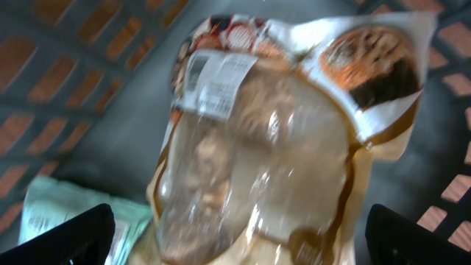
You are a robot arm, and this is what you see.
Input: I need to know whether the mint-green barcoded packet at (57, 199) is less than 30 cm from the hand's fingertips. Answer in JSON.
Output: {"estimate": true}
